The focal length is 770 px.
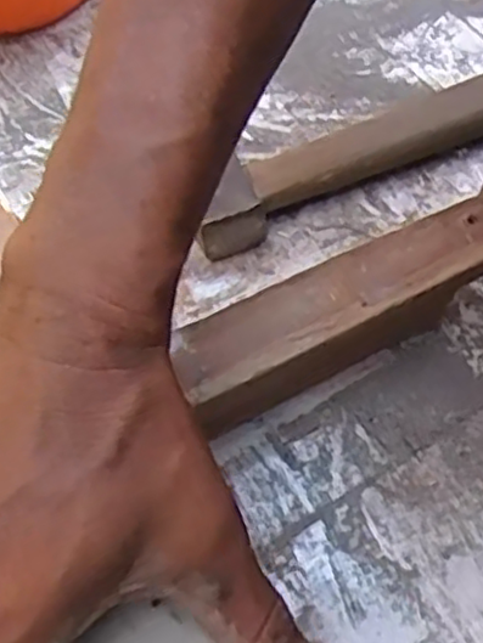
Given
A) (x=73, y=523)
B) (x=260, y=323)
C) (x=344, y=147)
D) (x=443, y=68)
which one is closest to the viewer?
(x=73, y=523)

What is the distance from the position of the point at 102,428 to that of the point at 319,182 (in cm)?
26.5

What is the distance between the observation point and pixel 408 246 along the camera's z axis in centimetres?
37.4

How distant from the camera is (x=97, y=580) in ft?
0.72

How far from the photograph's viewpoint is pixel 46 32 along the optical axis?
1.741ft

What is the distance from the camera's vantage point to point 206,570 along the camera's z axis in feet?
0.76

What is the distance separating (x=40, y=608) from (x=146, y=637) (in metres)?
0.04

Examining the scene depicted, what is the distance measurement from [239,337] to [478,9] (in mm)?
356

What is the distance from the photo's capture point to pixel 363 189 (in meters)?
0.47

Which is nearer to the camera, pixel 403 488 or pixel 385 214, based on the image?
pixel 403 488

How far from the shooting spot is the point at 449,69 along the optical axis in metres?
0.51

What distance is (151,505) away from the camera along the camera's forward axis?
22.6 cm

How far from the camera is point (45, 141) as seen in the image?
486 mm

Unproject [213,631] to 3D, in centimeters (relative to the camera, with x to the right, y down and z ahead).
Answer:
(-0.8, 8.5, 23.6)

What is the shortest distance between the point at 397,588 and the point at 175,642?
0.15 meters

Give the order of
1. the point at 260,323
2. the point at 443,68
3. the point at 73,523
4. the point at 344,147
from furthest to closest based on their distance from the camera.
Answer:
the point at 443,68 → the point at 344,147 → the point at 260,323 → the point at 73,523

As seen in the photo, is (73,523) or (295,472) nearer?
(73,523)

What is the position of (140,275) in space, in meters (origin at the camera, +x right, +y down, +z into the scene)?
(-0.030, -0.014, 0.228)

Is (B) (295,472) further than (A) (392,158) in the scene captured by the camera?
No

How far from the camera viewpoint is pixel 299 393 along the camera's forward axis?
0.41 m

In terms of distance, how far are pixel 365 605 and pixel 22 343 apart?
0.21m

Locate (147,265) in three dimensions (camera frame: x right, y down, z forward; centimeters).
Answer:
(-2.8, -1.7, 22.9)

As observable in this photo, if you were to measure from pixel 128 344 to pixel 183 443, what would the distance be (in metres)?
0.03
